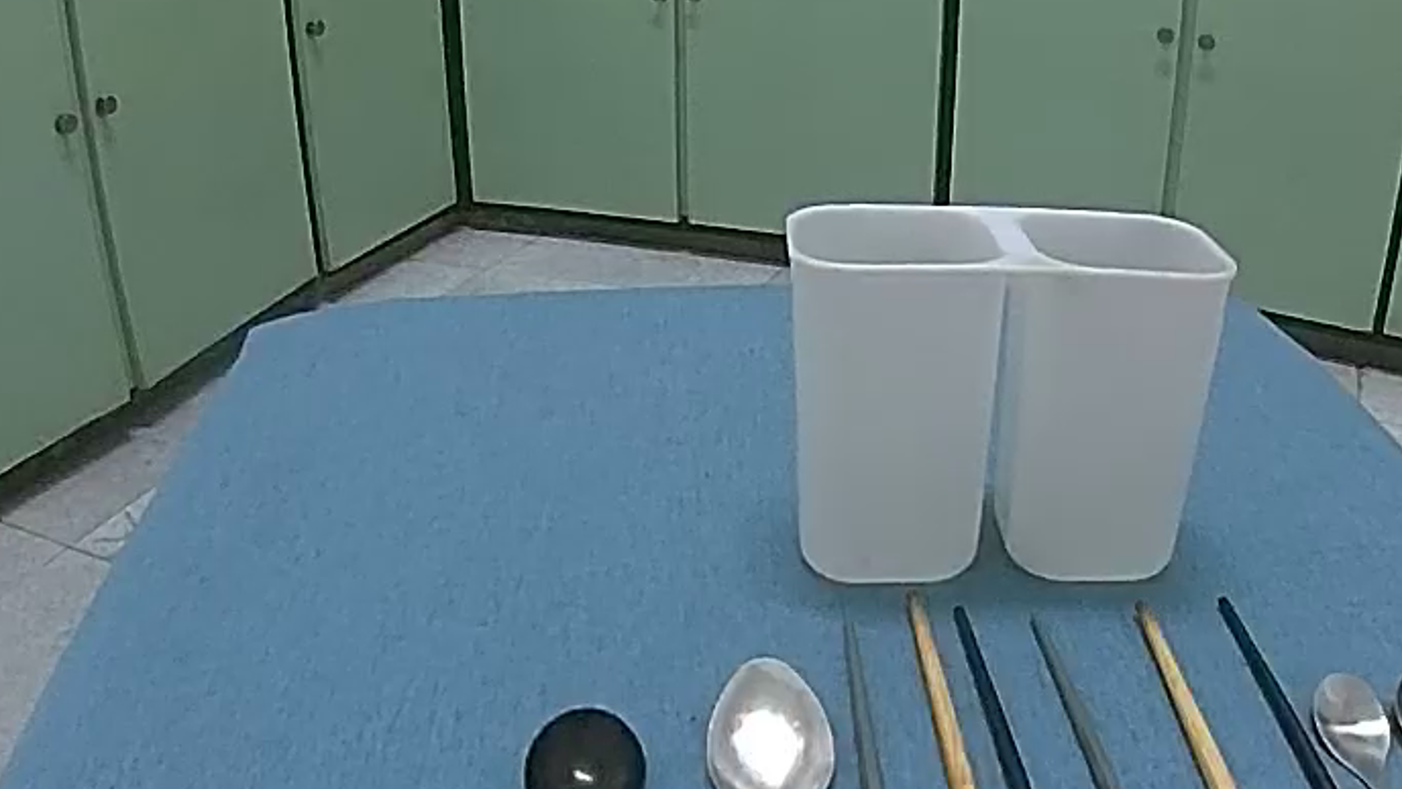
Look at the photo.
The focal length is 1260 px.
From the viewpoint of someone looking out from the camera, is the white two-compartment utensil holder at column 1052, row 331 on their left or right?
Right
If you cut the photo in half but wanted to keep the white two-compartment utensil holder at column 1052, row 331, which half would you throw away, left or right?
Left
